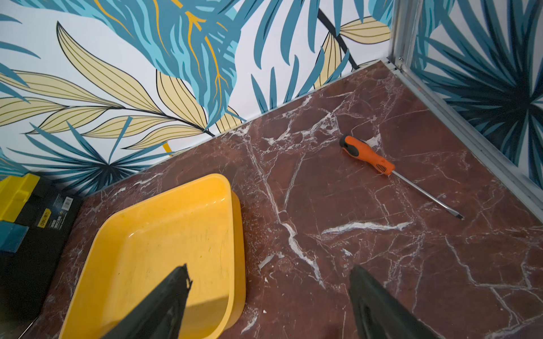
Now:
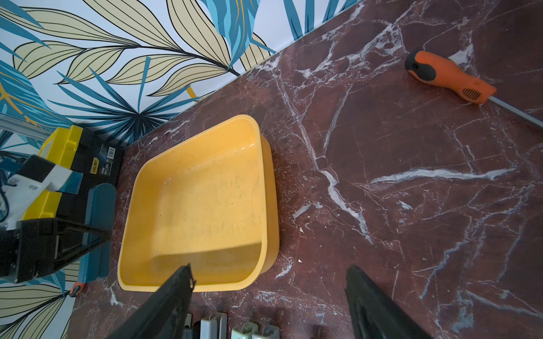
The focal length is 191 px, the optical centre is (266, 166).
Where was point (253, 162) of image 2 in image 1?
[223, 215]
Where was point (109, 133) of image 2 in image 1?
[69, 182]
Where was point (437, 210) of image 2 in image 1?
[369, 255]
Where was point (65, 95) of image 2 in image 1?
[29, 144]
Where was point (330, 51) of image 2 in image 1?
[289, 126]
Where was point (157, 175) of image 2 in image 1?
[121, 229]
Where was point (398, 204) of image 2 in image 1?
[342, 251]
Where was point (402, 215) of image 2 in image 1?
[346, 261]
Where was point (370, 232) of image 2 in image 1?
[322, 278]
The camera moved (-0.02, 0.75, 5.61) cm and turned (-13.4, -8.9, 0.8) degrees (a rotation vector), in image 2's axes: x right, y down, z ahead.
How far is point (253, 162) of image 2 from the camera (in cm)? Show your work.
Same point in image 1: (223, 215)
Lens distortion: small
Corrected for the turn = (223, 215) rotated by (13.4, 8.9, -0.8) degrees = (255, 169)
Parallax in y = 169 - 162 = 7 px, too small to triangulate
Estimated depth: about 37.6 cm
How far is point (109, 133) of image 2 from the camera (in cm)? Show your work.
Same point in image 1: (69, 182)
Lens distortion: small
Corrected for the turn = (69, 182) rotated by (13.4, 8.9, -0.8) degrees = (121, 140)
Parallax in x = 121 - 109 = 12 px
Pixels from centre = 121 - 266 = -145 px
Depth = (focal length * move right - pixels from centre * move ahead) / parallax = (191 * (-0.02) - (-145) * 5.61) / 12 = (-3.82 - (-813.45)) / 12 = 809.63 / 12 = 67.5 cm
